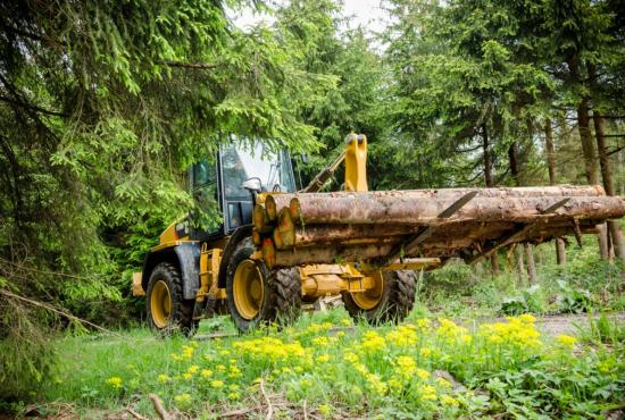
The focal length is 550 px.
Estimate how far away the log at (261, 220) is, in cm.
449.8
